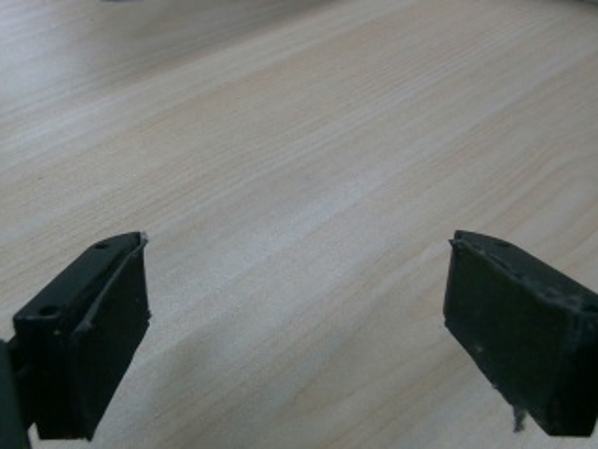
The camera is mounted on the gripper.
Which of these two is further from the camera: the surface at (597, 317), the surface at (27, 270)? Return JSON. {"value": "surface at (27, 270)"}
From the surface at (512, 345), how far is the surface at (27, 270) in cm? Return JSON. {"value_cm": 13.8}
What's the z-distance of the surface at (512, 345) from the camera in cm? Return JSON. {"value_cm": 7.7}
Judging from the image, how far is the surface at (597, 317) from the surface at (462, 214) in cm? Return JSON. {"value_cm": 10.1}
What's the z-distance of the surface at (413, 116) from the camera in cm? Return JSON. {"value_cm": 18.6}
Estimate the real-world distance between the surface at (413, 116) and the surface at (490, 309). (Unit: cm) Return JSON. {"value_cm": 12.3}
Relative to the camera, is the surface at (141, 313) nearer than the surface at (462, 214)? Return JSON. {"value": true}
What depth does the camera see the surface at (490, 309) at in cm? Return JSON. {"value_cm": 8.2}
